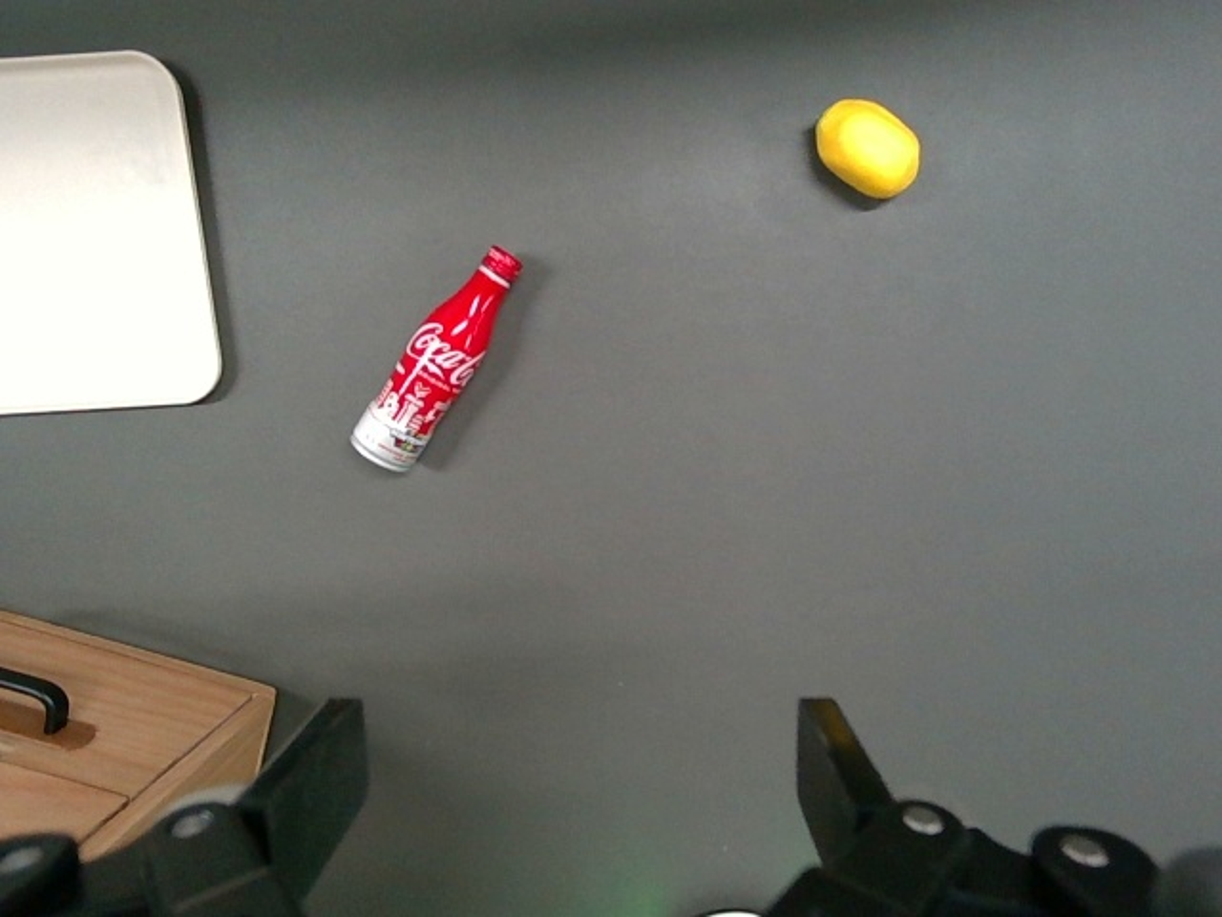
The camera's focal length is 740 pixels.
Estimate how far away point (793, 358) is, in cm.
60.0
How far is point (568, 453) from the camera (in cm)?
61.6
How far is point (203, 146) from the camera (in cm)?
57.6
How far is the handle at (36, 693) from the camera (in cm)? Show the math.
True span ≈ 5.3 cm
Endpoints: (13, 671), (66, 723)
Apparent span = √((66 - 13)² + (723 - 671)²) = 74 px
Distance = focal length × true span / apparent span = 740 × 5.3 / 74 = 53.0 cm
